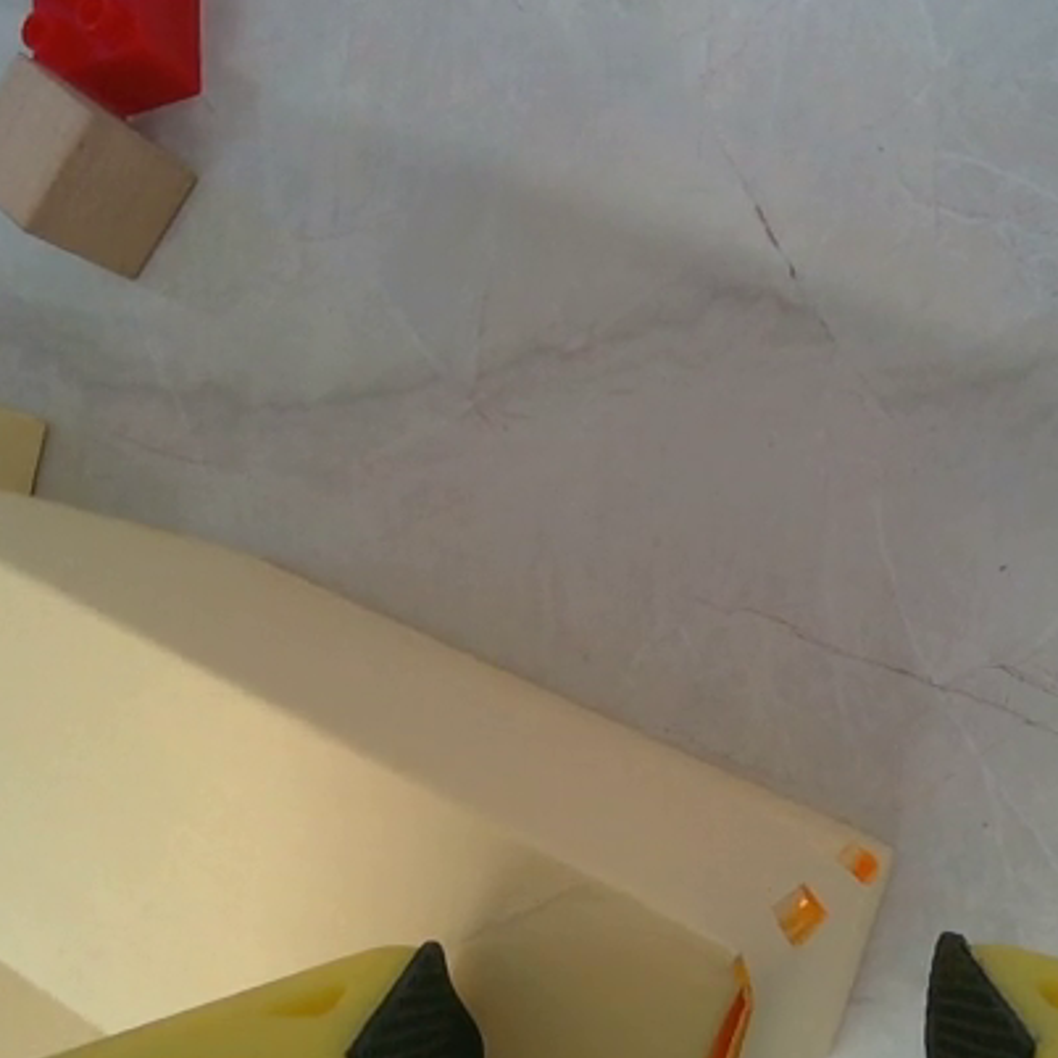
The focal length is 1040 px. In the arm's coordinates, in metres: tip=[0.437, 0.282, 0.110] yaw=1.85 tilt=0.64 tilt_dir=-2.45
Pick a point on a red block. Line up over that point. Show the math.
Red block: at (117, 35)
Spot straight below the gripper: (691, 1001)
Offset right in the picture ≈ -0.153 m
Offset up in the picture ≈ 0.181 m
Picture right, in the arm's axes = (cos(yaw), sin(yaw)) = (cos(1.85), sin(1.85)) = (-0.276, 0.961)
Picture up, in the arm's axes = (-sin(yaw), cos(yaw)) = (-0.961, -0.276)
Move = offset right × picture right + offset up × picture up = -0.153 × (-0.276, 0.961) + 0.181 × (-0.961, -0.276) = (-0.132, -0.197) m
Goal = tip + move = (0.437, 0.282) + (-0.132, -0.197) = (0.305, 0.085) m
Length of the move = √((-0.132)² + (-0.197)²) = 0.237 m
Lined up before moving (within 0.02 m)? 0.237 ≥ 0.02, so no
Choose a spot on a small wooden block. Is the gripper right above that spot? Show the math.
Small wooden block: at (51, 159)
Spot straight below the gripper: (691, 1001)
Offset right in the picture ≈ -0.159 m
Offset up in the picture ≈ 0.147 m
Picture right, in the arm's axes = (cos(yaw), sin(yaw)) = (cos(1.85), sin(1.85)) = (-0.276, 0.961)
Picture up, in the arm's axes = (-sin(yaw), cos(yaw)) = (-0.961, -0.276)
Move = offset right × picture right + offset up × picture up = -0.159 × (-0.276, 0.961) + 0.147 × (-0.961, -0.276) = (-0.097, -0.193) m
Goal = tip + move = (0.437, 0.282) + (-0.097, -0.193) = (0.340, 0.089) m
Length of the move = √((-0.097)² + (-0.193)²) = 0.216 m
Lined up (within 0.02 m)? 0.216 ≥ 0.02, so no
